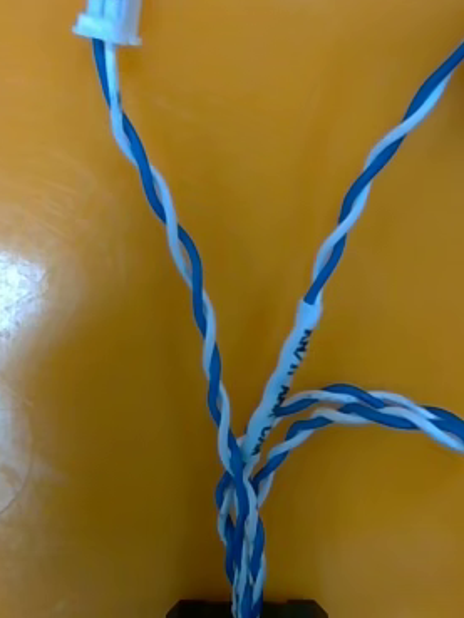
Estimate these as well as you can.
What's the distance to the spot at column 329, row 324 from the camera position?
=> 8.4 cm
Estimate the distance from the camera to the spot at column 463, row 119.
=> 7.5 cm
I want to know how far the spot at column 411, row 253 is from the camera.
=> 8.1 cm
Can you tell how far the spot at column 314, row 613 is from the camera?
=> 9.6 cm
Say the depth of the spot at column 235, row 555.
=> 9.3 cm
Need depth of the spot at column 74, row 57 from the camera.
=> 7.3 cm
